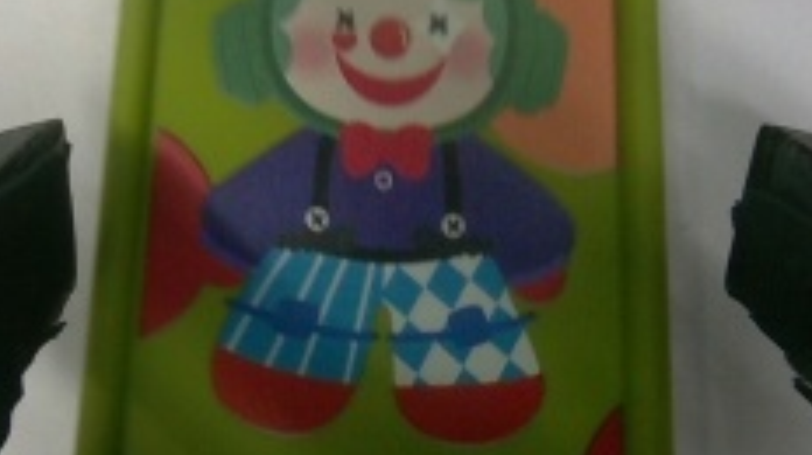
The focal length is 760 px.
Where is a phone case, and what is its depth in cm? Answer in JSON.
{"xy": [379, 369], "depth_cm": 9.9}
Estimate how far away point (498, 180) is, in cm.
10.3
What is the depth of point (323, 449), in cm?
9.7
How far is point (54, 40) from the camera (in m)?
0.120
